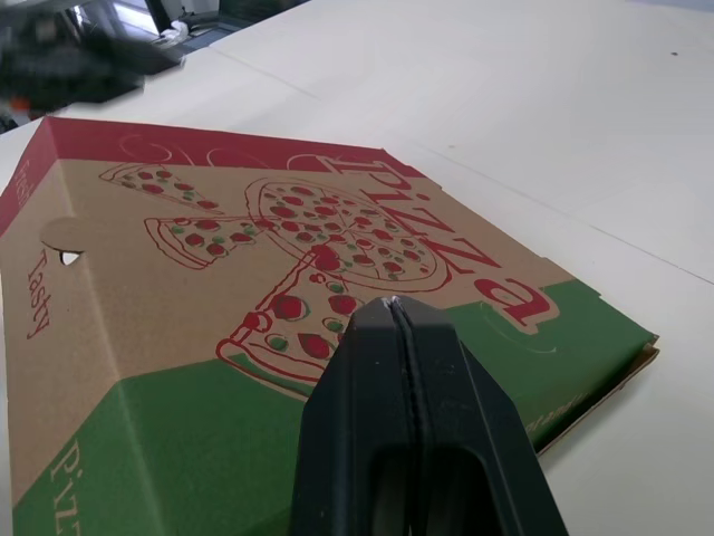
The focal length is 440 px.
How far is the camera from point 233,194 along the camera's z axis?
19.5cm

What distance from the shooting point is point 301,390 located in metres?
0.110

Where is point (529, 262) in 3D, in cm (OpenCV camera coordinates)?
(9.0, -0.5, 22.6)

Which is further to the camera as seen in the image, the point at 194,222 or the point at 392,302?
the point at 194,222

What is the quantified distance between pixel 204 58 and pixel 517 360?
0.651m

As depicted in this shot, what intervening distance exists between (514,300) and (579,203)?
17.2cm

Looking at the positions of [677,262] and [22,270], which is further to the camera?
[677,262]

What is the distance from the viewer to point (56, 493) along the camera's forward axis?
98mm

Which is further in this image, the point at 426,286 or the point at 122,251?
the point at 426,286

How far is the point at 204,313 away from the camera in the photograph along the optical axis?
12.5 cm

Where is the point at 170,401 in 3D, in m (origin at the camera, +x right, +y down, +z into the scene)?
(-0.042, 0.029, 0.097)

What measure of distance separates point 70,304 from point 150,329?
0.102 feet

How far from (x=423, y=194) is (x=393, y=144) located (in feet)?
0.477

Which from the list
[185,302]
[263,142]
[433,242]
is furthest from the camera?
[263,142]

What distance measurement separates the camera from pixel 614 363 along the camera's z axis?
179 mm

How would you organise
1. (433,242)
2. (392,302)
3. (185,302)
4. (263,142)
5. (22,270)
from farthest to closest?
(263,142)
(433,242)
(22,270)
(185,302)
(392,302)

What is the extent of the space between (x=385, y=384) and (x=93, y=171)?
0.170 m

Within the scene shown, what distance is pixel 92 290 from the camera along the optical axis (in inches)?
4.78

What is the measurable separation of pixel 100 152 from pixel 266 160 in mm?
80

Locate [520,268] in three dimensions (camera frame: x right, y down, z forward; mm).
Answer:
(81, -2, 215)

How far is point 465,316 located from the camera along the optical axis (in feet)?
0.537

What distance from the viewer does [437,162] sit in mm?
370

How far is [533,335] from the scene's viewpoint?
167 millimetres
